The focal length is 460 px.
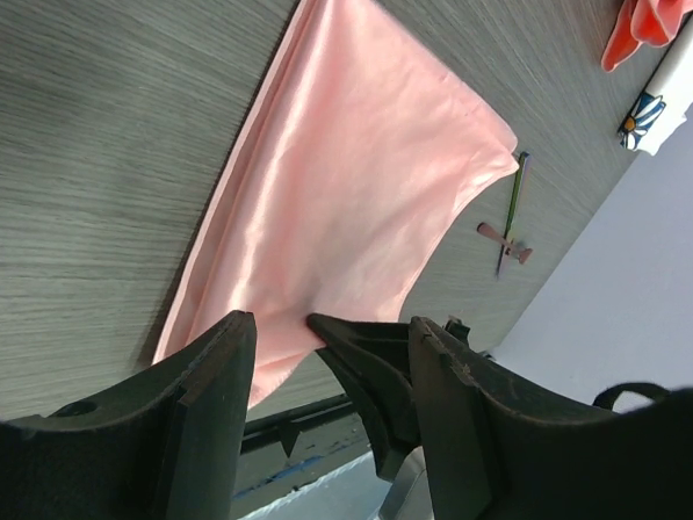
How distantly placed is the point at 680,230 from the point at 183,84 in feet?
2.87

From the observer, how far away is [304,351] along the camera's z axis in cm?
29.6

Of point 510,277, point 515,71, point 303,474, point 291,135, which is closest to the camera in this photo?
point 291,135

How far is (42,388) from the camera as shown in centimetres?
20.0

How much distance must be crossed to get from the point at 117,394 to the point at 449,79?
0.26m

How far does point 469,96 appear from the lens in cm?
30.2

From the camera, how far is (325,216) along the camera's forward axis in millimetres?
264

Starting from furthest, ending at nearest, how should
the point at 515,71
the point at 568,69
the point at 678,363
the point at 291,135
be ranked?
1. the point at 678,363
2. the point at 568,69
3. the point at 515,71
4. the point at 291,135

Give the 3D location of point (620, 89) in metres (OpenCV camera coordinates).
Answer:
(0.313, -0.194, 0.520)

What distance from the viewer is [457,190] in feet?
1.19

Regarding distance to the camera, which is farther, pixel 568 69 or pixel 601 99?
pixel 601 99

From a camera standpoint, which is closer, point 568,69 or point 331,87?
point 331,87

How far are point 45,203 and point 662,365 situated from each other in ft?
3.01

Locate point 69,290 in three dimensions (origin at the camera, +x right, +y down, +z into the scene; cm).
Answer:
(-11.3, 1.2, 18.2)

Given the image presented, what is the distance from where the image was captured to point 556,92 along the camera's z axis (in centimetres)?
40.2

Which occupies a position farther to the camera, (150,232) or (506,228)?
(506,228)

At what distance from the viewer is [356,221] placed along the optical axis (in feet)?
0.95

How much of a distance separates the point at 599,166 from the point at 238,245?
0.61 metres

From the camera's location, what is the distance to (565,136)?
1.592ft

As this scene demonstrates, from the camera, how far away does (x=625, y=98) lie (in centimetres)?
55.1

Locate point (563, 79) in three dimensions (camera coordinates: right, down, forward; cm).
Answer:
(19.0, -15.8, 39.8)

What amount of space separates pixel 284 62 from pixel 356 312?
205mm

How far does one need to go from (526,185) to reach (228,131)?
37.8cm
